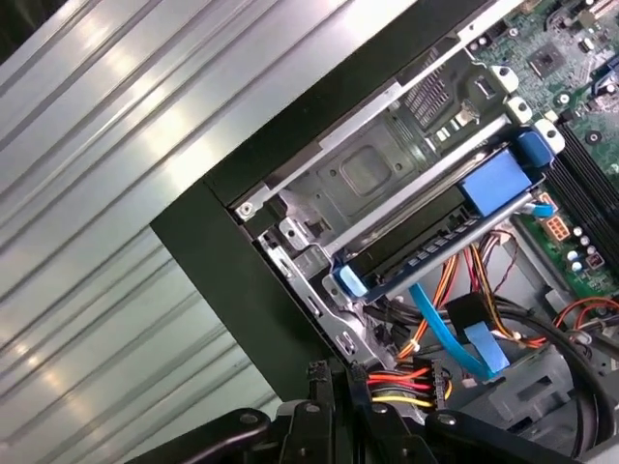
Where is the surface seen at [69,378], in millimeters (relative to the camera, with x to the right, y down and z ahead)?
(-244, 144, 384)

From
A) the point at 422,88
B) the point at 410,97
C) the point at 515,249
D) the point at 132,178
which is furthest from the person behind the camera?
the point at 132,178

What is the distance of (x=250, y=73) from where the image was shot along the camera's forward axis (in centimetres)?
34.4

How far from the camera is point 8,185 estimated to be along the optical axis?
374 mm

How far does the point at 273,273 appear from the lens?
0.18 meters

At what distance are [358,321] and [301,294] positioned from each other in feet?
0.14

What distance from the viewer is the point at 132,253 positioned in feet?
1.21

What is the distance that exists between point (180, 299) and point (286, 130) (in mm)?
251

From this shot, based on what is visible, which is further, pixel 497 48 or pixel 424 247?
pixel 497 48

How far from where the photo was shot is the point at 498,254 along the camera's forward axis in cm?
32.4

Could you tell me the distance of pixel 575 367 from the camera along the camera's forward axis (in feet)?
0.81

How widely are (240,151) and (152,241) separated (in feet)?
0.76

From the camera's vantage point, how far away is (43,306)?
381 mm

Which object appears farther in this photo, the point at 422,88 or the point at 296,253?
the point at 422,88

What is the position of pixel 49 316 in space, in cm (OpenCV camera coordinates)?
(-26.1, 8.0, 38.1)

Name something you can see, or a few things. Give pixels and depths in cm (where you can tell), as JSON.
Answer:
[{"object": "drive cage", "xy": [360, 177], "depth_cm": 33.7}, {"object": "red-yellow power wires", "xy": [388, 382]}]

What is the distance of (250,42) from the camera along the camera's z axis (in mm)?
341
